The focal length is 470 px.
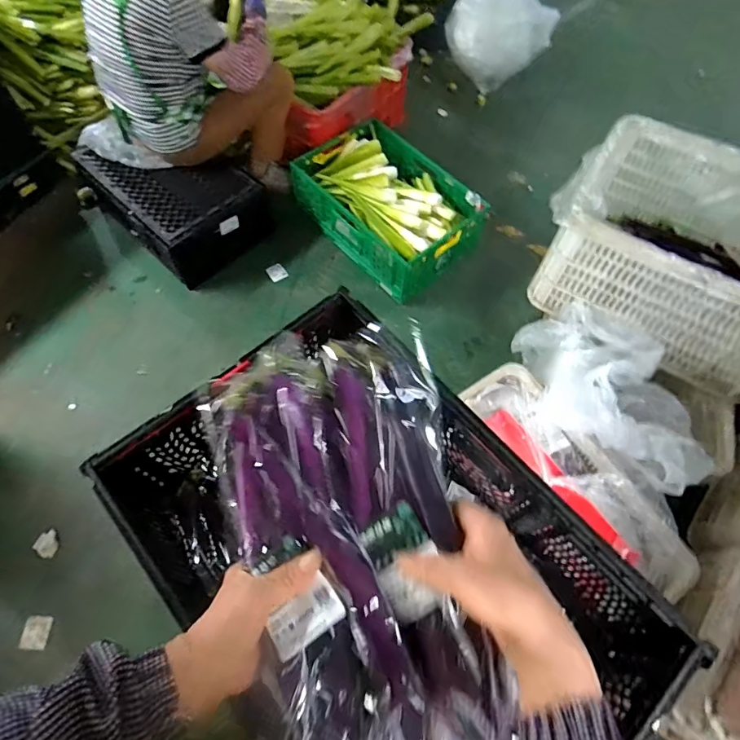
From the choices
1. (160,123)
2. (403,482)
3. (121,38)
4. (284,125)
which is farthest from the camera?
(284,125)

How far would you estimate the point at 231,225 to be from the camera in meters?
1.690

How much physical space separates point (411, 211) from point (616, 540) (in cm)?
118.8

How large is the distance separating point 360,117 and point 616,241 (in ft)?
4.231

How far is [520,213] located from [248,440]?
75.39 inches

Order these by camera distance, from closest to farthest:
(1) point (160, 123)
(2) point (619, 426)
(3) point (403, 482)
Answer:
(3) point (403, 482) → (2) point (619, 426) → (1) point (160, 123)

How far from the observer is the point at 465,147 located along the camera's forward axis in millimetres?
2259

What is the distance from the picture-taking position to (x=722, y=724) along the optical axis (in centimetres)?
79.4

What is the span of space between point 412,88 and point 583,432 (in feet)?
6.702

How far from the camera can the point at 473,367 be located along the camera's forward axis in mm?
1544

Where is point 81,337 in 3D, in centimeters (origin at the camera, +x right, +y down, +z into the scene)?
(-100.0, -11.2, 161.5)

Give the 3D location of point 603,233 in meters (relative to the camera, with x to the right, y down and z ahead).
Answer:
(0.522, -0.305, 1.041)

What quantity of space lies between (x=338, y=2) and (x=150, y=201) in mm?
1143

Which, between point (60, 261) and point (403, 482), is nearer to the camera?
point (403, 482)

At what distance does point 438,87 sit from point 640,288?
1.800 meters

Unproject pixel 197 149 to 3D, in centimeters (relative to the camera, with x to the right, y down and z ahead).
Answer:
(-62.1, -79.4, 167.7)

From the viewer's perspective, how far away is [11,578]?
126.6 cm

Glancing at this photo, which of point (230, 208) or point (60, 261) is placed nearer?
point (230, 208)

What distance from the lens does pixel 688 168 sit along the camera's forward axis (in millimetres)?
1196

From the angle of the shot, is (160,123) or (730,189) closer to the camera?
(730,189)

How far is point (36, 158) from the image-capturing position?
1875 millimetres

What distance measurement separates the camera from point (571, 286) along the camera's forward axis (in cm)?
120.4

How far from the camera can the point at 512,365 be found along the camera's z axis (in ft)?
4.021
